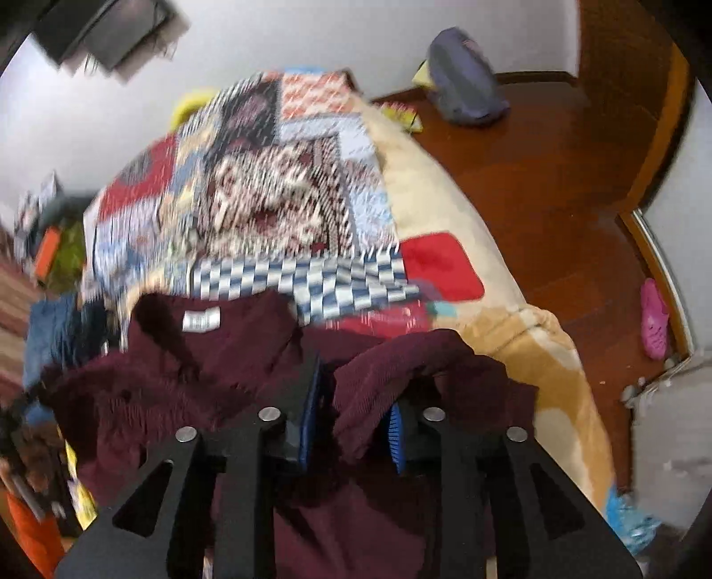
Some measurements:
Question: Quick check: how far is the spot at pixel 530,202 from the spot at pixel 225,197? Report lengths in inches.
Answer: About 36.4 inches

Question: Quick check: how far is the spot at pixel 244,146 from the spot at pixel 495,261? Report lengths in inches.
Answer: About 17.1 inches

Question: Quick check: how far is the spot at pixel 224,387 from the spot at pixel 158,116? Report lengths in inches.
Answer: About 56.2 inches

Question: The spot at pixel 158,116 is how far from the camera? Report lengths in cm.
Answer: About 89.9 centimeters

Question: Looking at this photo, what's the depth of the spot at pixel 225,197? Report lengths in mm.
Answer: About 386 millimeters

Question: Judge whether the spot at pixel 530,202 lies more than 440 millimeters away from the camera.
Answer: Yes

